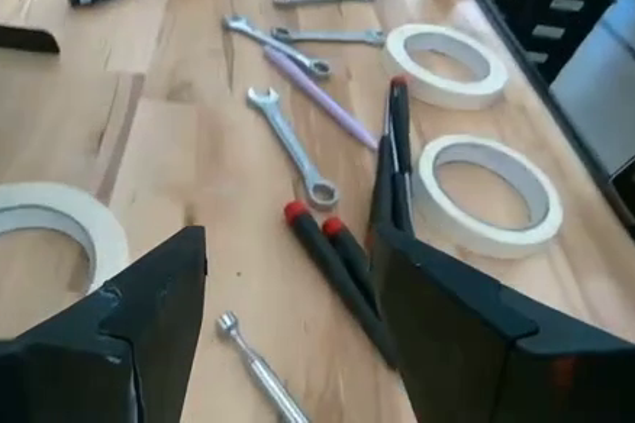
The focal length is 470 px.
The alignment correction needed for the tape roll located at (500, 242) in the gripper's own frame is 145 mm to the right and 89 mm down.
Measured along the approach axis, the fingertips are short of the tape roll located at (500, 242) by 163 mm.
